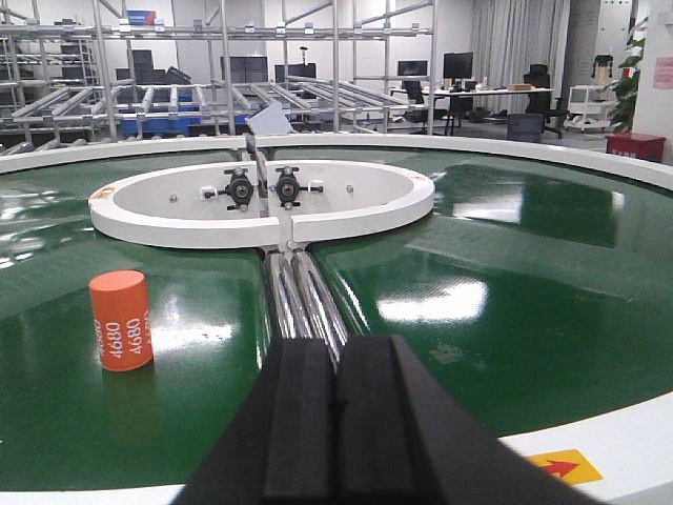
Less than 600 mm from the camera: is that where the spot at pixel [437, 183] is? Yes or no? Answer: no
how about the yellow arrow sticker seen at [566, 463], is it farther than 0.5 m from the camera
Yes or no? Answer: no
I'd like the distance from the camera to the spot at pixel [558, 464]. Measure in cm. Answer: It's about 28.6 cm away.
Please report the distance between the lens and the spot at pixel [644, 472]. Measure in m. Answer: About 0.279 m.
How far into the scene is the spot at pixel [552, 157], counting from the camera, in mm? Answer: Somewhere near 1362 mm.
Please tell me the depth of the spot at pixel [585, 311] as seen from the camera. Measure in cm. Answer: It's 55.3 cm away.
